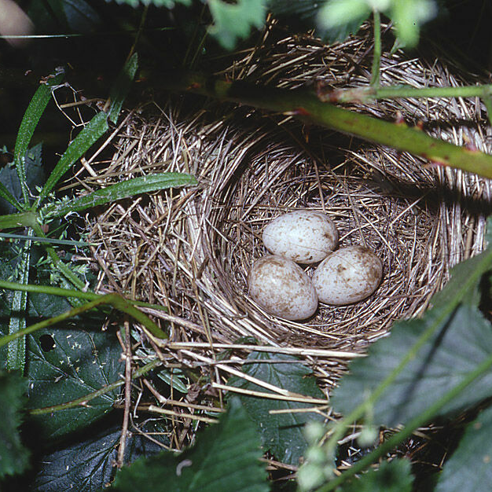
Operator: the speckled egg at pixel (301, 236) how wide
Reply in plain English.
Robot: Maybe 1.5 cm.
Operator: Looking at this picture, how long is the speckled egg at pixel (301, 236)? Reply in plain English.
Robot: 2.2 cm end to end.
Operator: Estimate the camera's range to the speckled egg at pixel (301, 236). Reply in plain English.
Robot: Roughly 15.2 cm.
